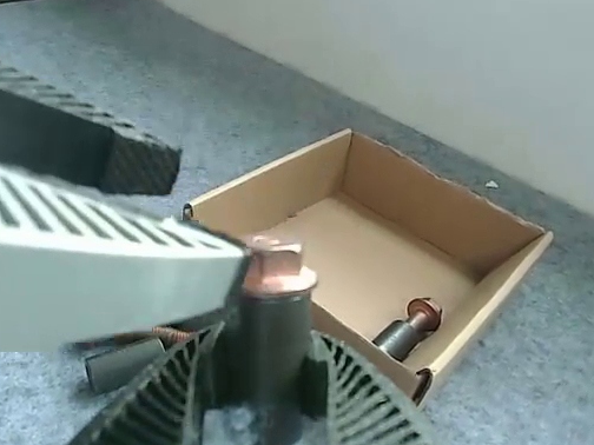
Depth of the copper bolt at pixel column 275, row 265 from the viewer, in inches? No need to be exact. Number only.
4
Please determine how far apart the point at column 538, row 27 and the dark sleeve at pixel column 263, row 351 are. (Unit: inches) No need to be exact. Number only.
16
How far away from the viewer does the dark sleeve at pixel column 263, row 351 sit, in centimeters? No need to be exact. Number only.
10
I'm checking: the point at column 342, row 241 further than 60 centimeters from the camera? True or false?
False
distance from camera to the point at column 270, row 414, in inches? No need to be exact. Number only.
4
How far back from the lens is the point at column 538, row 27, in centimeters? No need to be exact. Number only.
41
